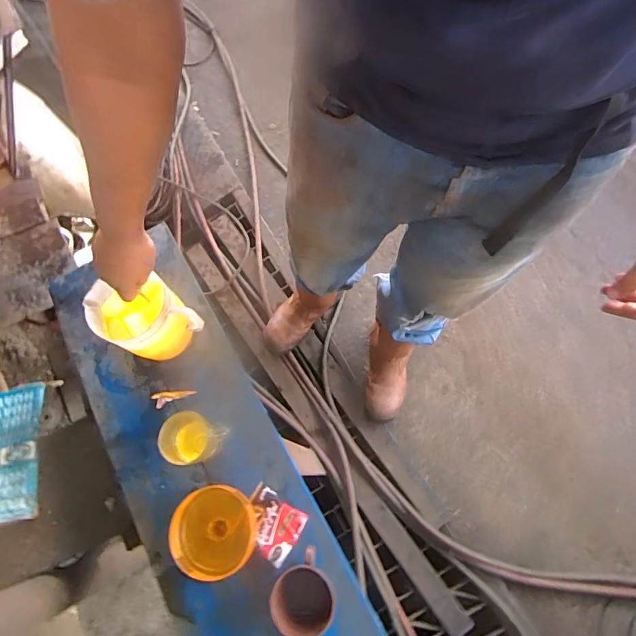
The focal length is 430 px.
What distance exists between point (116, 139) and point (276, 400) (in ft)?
3.14

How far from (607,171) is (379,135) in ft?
0.81

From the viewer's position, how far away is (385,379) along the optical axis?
116.8 centimetres

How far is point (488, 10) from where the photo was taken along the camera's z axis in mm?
229

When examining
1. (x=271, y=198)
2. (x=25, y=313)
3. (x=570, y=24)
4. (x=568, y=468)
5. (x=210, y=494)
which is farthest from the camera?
(x=271, y=198)

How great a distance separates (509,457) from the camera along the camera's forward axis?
3.847 ft

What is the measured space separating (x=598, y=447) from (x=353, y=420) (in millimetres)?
671

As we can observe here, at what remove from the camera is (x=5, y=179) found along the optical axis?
47.93 inches

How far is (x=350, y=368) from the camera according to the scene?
126.3 cm

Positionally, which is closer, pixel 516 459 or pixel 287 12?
pixel 516 459

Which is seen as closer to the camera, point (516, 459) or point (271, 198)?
point (516, 459)

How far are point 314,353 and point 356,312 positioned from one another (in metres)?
0.18

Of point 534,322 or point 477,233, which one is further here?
point 534,322

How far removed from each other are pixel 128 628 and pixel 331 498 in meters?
0.64

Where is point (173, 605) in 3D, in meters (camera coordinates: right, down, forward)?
(-0.224, 0.448, 0.669)

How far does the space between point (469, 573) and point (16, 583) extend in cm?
98.2

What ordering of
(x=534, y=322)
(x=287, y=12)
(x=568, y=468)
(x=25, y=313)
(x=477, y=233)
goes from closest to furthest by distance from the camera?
(x=477, y=233)
(x=25, y=313)
(x=568, y=468)
(x=534, y=322)
(x=287, y=12)

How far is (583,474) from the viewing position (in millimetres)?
1147

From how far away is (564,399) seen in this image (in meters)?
1.22

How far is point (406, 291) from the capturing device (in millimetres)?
822

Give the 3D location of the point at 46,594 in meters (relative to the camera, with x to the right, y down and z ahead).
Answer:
(-0.487, 0.496, 0.771)

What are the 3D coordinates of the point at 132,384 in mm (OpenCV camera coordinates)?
(-338, 121, 783)

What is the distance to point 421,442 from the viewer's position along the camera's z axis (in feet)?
3.91
